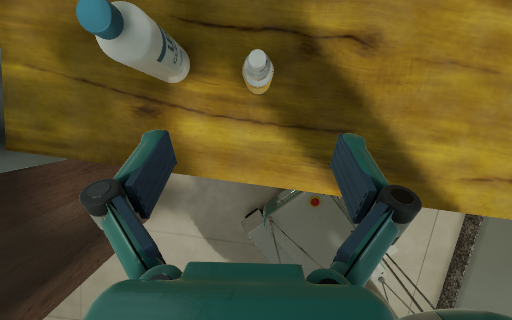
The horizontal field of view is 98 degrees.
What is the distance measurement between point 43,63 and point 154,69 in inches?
8.38

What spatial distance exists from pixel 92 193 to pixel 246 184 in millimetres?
1041

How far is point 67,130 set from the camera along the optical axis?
13.29 inches

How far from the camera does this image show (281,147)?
1.106 ft

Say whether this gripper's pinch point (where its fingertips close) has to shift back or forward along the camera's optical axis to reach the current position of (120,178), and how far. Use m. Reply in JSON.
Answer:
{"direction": "back", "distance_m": 0.038}

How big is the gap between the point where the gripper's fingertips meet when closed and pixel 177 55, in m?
0.197

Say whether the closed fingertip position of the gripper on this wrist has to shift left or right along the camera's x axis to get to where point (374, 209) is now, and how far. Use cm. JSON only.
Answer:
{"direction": "right", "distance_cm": 4.7}

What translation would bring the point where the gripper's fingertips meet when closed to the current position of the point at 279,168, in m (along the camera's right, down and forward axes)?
(0.037, 0.020, 0.206)

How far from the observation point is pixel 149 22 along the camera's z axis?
202mm

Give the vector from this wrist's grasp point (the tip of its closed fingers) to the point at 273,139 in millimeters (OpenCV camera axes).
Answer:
(28, -23, 199)

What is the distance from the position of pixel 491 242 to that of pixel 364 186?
139.9 cm

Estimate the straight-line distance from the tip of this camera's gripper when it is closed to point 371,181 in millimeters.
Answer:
67

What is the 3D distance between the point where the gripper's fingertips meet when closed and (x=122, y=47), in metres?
0.157

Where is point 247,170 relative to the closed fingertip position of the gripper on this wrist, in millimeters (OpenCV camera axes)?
(-11, 23, 208)

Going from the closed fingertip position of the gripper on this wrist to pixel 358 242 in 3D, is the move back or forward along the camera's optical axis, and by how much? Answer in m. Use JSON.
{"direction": "back", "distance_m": 0.060}

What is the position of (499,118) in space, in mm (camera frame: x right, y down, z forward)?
(351, -60, 325)

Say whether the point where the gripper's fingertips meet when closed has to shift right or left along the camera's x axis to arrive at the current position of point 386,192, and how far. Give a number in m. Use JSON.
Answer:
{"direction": "right", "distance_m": 0.055}

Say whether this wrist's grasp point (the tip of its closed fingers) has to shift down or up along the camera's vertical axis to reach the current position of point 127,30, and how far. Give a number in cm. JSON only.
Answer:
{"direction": "up", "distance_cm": 10.1}

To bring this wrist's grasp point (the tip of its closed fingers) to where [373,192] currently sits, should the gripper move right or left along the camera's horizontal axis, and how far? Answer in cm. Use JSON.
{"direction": "right", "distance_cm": 5.1}

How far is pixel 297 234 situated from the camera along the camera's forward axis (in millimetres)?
931
